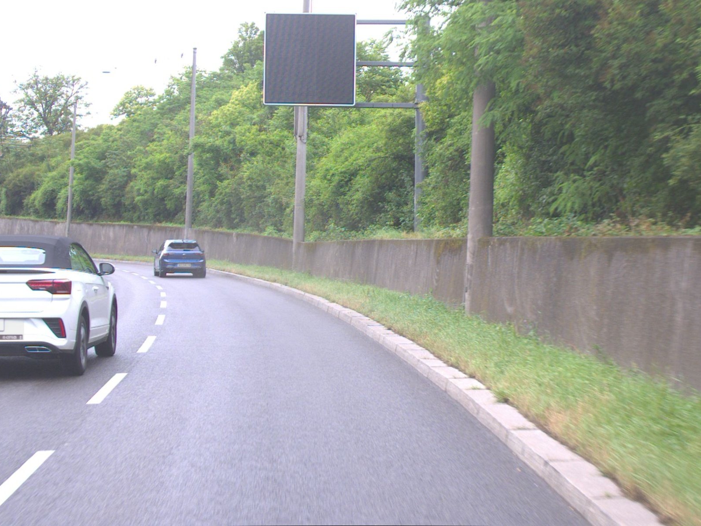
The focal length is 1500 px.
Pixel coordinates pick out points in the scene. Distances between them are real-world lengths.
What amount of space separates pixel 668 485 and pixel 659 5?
922 centimetres

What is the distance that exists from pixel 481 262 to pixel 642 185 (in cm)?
368

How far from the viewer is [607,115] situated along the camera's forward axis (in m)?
16.8

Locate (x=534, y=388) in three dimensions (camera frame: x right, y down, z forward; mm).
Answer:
(1552, 1049, 12666)

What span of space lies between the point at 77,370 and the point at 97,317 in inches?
22.2

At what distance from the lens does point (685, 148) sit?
1459 centimetres

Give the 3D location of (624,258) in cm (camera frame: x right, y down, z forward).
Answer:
(264, -4, 1443)

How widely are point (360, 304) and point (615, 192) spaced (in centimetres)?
894

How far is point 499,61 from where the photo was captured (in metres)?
21.0

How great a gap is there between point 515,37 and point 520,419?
10.4 m

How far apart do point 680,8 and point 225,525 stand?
30.5ft

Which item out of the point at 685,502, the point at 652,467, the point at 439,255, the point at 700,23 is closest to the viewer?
the point at 685,502

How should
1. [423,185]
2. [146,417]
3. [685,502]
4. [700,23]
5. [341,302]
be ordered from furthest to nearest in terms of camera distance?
[423,185] → [341,302] → [700,23] → [146,417] → [685,502]

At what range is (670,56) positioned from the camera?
15.5 m

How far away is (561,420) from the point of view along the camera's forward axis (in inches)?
424

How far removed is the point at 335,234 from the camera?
160ft

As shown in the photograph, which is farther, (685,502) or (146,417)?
(146,417)

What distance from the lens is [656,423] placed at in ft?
30.9

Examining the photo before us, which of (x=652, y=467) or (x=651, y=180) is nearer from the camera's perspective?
(x=652, y=467)

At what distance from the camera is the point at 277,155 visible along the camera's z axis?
241 feet

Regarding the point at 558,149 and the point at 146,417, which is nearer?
the point at 146,417

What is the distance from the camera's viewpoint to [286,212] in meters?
66.4

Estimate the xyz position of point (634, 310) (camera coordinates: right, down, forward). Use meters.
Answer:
(2.65, 0.44, 13.97)
